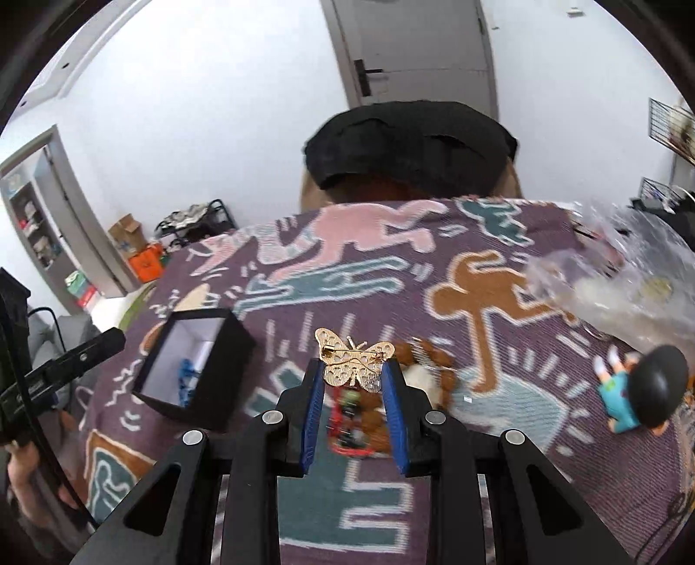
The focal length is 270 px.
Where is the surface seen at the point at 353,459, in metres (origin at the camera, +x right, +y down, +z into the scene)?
(0.001, 0.127, 0.185)

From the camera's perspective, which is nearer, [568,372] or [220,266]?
[568,372]

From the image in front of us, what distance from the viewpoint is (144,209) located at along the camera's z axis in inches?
68.09

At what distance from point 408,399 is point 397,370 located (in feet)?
0.066

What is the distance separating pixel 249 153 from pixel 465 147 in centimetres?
150.2

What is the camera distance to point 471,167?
460 mm

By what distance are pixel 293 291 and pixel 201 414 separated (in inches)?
7.69

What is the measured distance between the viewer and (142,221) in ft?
5.984

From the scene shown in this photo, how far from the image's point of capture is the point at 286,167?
1.559m

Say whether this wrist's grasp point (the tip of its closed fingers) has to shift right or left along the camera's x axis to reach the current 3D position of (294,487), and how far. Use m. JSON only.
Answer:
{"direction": "left", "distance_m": 0.047}

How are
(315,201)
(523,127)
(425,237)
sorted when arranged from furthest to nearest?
(523,127), (315,201), (425,237)

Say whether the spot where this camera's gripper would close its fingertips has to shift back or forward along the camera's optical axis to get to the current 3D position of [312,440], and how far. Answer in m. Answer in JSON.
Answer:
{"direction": "back", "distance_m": 0.050}

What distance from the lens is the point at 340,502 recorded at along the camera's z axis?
160 mm

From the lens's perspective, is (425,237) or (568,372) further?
(425,237)

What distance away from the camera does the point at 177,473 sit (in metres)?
0.050

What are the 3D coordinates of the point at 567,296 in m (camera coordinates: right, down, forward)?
(0.199, -0.003, 0.189)

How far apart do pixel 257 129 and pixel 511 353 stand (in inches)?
69.02

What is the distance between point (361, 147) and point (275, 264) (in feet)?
1.092

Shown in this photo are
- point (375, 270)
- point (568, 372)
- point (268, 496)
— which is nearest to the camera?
point (268, 496)

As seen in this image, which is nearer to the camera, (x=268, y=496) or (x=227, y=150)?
(x=268, y=496)

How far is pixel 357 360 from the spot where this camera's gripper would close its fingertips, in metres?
0.007

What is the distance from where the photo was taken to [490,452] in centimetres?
6.1

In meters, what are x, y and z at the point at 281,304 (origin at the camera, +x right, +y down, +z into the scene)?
(-0.089, 0.006, 0.332)

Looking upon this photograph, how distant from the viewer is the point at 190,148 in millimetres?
1401

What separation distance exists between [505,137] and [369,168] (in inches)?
13.37

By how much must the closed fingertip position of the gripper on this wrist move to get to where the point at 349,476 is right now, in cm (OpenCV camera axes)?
(-0.3, 10.0, 4.6)

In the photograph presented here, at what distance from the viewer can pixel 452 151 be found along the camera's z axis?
47.0 cm
